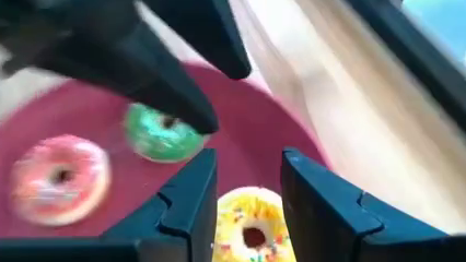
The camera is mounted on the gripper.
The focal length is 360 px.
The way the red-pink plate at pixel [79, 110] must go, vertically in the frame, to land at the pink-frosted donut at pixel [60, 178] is down.
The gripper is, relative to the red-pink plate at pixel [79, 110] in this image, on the right.
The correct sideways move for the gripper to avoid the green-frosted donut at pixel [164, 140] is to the right.
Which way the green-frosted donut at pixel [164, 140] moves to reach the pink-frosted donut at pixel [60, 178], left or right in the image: left.
